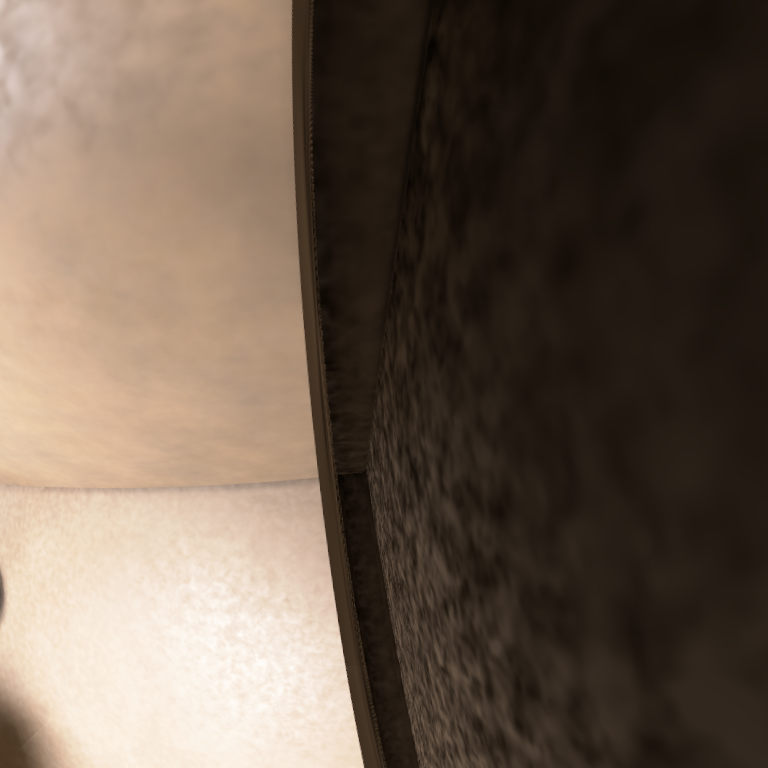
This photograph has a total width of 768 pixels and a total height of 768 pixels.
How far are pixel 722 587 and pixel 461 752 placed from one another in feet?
2.375

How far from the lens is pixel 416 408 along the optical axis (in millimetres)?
625

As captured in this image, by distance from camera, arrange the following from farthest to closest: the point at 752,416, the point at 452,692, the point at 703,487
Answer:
the point at 452,692
the point at 703,487
the point at 752,416

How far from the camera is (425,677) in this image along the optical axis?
0.730 m

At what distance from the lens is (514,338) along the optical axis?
0.274m

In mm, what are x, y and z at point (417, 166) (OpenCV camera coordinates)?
(49, -317, 458)

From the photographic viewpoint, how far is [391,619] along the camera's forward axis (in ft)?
4.527

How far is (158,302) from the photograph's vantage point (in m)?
0.607

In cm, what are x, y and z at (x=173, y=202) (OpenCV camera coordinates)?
(-32.6, -28.1, 44.2)

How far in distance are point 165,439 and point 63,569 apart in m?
1.319

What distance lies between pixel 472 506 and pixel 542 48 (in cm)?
44.1

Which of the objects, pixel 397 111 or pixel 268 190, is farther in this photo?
pixel 268 190

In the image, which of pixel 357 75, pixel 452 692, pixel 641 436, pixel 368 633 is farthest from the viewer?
pixel 368 633

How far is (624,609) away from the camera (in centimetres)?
14.8

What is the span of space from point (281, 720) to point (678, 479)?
1.877m

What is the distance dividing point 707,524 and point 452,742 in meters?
0.809

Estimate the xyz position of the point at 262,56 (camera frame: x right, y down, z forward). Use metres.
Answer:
(-0.149, -0.401, 0.293)

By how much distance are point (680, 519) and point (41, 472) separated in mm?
2299

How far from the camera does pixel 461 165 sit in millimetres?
318

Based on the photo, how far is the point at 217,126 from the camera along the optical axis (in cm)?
36.1

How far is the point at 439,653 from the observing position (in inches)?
22.74

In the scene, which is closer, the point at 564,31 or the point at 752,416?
the point at 752,416

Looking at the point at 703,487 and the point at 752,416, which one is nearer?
the point at 752,416
